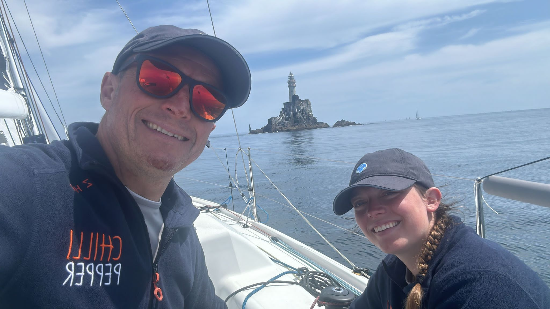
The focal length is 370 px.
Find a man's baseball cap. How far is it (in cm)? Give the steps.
Location: (205, 45)
Edges: (137, 34), (250, 77)
Size in the image = sqrt((250 - 137)**2 + (77 - 34)**2) = 121 px
True size ~ 19.6 cm
Distance from the camera = focal length * true size / size in the image = 370 * 19.6 / 121 = 59.9 cm
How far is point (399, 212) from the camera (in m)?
0.660
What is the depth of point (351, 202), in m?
0.726
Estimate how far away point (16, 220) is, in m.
0.440
